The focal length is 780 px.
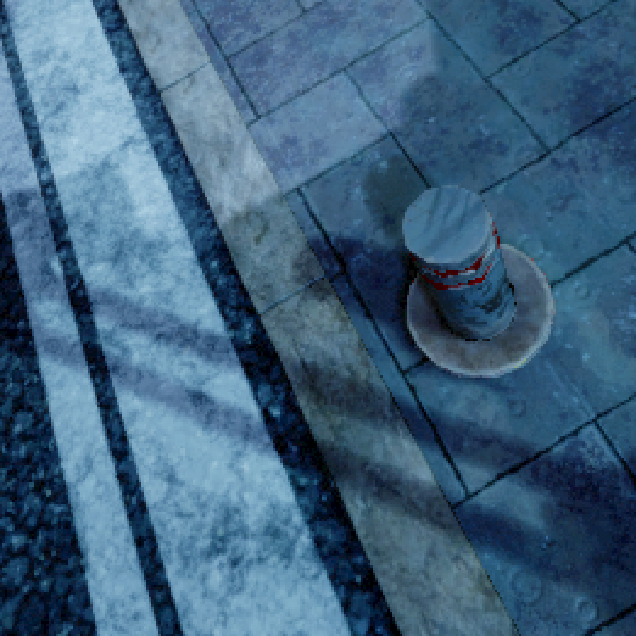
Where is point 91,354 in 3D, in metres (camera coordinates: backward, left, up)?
(-2.96, 0.84, -0.11)

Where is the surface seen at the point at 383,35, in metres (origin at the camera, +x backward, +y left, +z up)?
(-3.10, -0.28, 1.19)

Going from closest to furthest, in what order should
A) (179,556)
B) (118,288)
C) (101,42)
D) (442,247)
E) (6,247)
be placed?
(442,247) → (179,556) → (118,288) → (6,247) → (101,42)

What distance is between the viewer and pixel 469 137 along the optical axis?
2790mm

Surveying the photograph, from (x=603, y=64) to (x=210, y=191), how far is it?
156 centimetres

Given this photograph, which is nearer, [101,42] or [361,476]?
[361,476]

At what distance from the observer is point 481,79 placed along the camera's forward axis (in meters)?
2.87

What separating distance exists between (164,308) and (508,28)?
1713 millimetres

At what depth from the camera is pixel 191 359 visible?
2.83 metres

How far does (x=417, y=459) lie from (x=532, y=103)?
1322mm

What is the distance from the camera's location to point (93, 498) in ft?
8.99

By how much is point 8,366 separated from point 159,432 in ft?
2.45

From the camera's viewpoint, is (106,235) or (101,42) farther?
(101,42)

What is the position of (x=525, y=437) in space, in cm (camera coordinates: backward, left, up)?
(-237, -60, -32)

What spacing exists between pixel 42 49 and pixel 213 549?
2.61 m

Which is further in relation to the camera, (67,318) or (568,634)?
(67,318)

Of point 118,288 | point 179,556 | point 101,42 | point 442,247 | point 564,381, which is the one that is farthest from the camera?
point 101,42

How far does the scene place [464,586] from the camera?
7.44ft

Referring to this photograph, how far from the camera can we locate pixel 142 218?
124 inches

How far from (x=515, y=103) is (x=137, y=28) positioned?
1.89m

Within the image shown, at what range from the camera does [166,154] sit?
10.7 feet

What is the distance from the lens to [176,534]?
260 centimetres

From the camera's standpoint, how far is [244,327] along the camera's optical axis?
283cm
